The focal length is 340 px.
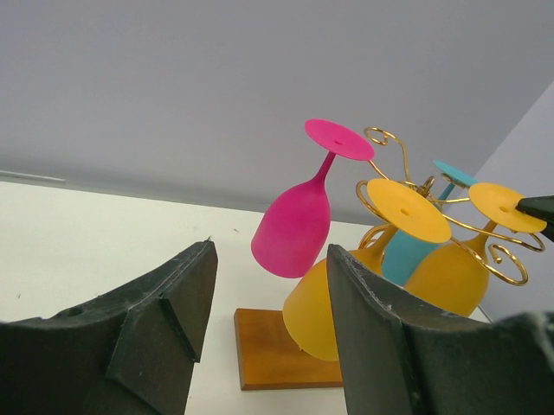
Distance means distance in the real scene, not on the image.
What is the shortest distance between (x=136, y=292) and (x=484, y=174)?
1.02m

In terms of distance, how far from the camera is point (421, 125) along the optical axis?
78.1 centimetres

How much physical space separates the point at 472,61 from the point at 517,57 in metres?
0.11

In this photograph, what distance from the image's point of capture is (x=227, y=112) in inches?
25.65

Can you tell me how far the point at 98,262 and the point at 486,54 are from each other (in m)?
0.84

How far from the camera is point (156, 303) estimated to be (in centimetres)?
8.2

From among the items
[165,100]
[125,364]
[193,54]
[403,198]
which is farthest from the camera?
[165,100]

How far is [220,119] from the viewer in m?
0.66

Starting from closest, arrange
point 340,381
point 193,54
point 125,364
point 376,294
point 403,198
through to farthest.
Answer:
point 125,364, point 376,294, point 403,198, point 340,381, point 193,54

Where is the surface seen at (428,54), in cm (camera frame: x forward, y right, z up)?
(66.8, 29.3, 31.2)

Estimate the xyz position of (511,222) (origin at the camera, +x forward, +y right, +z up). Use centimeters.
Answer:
(31.9, 21.9, -1.1)

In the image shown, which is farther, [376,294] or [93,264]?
[93,264]

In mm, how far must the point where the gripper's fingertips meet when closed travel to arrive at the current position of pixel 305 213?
218

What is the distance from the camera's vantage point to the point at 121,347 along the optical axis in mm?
64

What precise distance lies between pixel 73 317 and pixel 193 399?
426 mm

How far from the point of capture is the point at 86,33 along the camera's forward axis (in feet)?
1.68

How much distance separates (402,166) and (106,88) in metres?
0.67

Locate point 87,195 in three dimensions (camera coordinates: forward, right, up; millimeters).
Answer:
(638, -366, 29)

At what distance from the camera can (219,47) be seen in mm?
570

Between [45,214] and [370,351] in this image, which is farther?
[45,214]

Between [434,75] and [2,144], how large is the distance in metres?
0.84

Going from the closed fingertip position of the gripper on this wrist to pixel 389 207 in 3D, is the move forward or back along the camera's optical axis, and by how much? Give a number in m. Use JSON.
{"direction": "forward", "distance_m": 0.111}

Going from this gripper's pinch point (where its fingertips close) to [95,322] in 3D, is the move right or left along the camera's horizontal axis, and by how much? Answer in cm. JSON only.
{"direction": "left", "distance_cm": 2.9}

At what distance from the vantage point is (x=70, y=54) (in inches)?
20.63

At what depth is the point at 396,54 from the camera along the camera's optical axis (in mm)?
652

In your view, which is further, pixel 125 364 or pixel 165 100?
pixel 165 100

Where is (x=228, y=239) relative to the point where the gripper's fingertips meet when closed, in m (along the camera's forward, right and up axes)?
(0.535, -0.102, -0.041)
